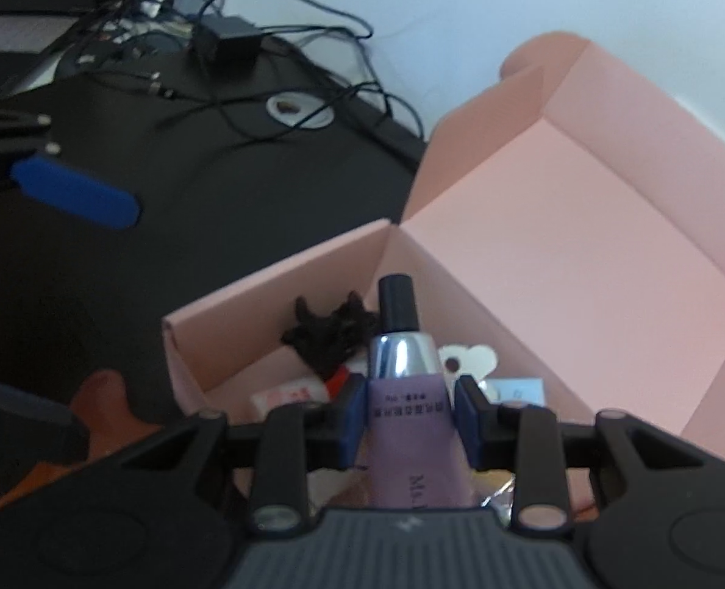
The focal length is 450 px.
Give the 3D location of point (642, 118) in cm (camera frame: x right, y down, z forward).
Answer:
(14.5, -9.2, 19.0)

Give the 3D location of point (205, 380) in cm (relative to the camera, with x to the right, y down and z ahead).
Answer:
(-6.6, 3.6, 17.9)

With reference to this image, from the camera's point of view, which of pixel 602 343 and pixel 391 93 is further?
pixel 391 93

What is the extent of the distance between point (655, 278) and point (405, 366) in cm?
14.1

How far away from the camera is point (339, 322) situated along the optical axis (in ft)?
0.653

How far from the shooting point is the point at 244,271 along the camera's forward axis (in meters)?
0.240

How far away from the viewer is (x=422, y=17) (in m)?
0.364

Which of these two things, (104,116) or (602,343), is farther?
(104,116)

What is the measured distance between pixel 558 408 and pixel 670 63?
0.909 ft

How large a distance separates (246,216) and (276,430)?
203mm

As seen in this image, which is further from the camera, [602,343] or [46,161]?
[602,343]

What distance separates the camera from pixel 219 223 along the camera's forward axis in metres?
0.257

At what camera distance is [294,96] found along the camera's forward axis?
37.5 centimetres

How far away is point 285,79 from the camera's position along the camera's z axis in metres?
0.395

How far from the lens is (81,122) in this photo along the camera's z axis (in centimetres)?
27.6

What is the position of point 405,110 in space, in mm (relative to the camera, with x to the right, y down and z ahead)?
(39, -178, 412)

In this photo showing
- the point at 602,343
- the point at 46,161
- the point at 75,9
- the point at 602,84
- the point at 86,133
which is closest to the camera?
the point at 46,161

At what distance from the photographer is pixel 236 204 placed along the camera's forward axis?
0.272m

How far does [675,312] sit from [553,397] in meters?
0.075

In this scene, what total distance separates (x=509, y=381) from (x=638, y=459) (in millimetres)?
115

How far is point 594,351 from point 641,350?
24mm

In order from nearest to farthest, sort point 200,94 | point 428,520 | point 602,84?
point 428,520 < point 602,84 < point 200,94

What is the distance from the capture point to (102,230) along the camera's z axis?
226 mm
